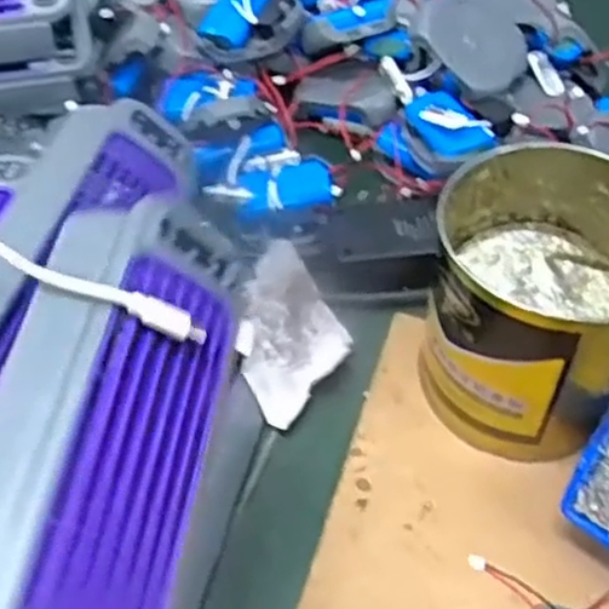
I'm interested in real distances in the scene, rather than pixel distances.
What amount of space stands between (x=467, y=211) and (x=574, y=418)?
125mm

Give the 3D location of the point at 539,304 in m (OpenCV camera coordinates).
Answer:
(0.136, 0.000, 0.474)

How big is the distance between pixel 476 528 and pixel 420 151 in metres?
0.245

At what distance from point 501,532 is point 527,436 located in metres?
0.052

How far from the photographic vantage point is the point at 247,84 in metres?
0.600

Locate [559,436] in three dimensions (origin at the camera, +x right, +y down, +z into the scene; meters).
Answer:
(0.138, 0.071, 0.441)

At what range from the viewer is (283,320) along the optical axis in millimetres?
479

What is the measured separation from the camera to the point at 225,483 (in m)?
0.446

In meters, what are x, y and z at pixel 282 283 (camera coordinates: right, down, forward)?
(-0.010, -0.011, 0.472)

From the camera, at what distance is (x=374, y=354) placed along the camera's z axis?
19.84 inches

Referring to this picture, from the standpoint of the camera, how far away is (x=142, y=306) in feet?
0.968

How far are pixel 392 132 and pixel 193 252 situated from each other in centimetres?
28.8

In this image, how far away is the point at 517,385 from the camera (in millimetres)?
415

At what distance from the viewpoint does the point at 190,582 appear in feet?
1.360

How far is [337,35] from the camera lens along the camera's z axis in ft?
1.932

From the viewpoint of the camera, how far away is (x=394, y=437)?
46.6 centimetres

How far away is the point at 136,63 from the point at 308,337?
25.0 cm
